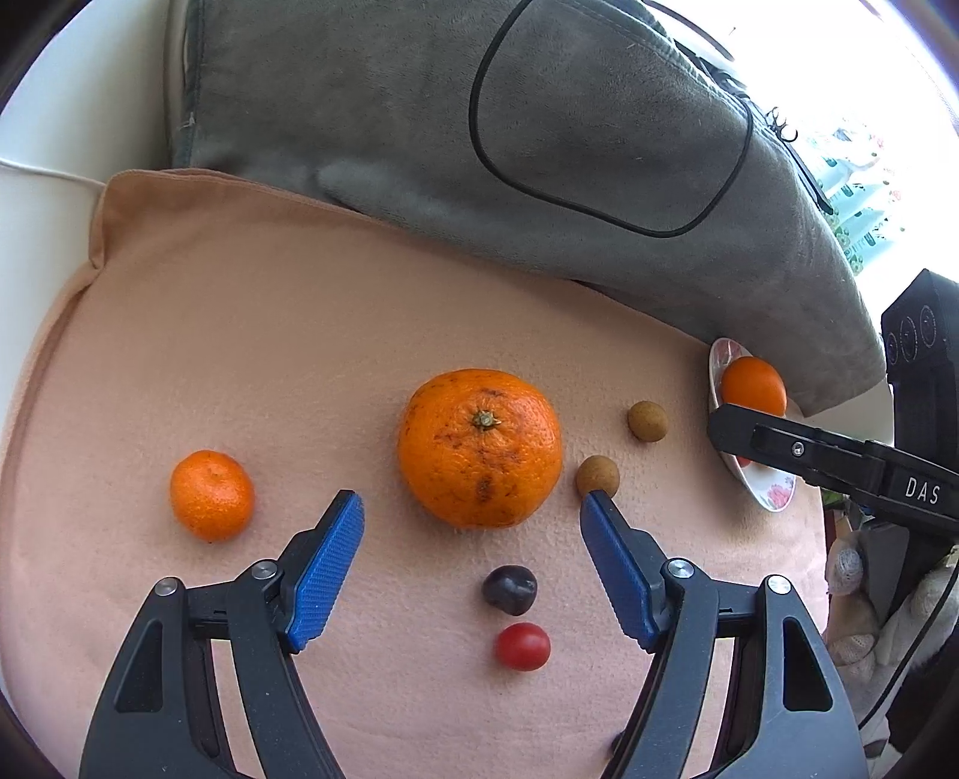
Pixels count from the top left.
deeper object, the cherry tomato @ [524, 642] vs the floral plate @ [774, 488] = The floral plate.
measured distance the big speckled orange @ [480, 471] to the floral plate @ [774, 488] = 32.2cm.
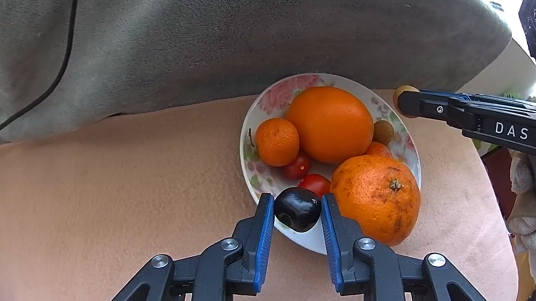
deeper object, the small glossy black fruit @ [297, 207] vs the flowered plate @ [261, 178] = The flowered plate.
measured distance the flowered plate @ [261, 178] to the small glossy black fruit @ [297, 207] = 6.7cm.
